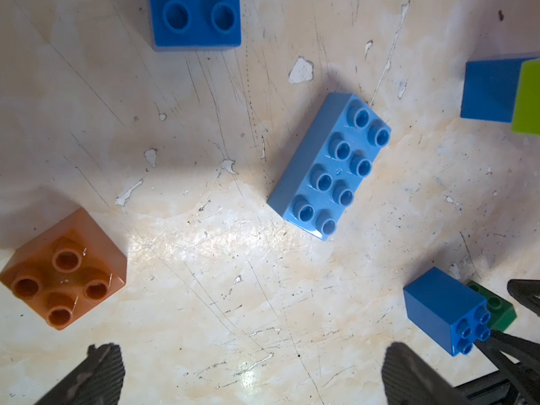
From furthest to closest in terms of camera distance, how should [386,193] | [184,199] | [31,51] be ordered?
[386,193], [184,199], [31,51]

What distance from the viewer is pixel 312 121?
15.2 cm

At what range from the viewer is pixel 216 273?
15.6cm

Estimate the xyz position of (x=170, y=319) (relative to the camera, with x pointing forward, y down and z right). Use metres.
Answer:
(0.154, 0.058, -0.054)

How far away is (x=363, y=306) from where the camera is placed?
0.707 feet

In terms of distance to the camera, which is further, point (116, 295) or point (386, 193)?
point (386, 193)

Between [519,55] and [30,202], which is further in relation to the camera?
[519,55]

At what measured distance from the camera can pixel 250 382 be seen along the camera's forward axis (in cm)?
19.3

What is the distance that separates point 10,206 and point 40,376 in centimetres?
8.1

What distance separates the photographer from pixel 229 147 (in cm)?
13.7

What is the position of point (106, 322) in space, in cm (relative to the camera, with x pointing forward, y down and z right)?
(13.9, 5.5, -8.1)

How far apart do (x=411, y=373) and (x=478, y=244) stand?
21.0 centimetres

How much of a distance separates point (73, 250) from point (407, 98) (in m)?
0.181

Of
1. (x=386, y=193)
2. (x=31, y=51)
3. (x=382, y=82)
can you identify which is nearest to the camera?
(x=31, y=51)

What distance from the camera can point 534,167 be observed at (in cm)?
24.9

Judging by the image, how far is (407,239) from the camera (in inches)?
8.36

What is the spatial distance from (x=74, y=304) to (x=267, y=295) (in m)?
0.101

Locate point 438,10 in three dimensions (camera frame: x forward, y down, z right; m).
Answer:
(0.163, -0.097, 0.090)

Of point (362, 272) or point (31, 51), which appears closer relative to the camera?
point (31, 51)

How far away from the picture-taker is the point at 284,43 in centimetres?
13.3

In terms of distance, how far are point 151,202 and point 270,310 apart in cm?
9.6

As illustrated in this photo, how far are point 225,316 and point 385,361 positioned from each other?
9.5 cm

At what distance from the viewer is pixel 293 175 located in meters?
0.145
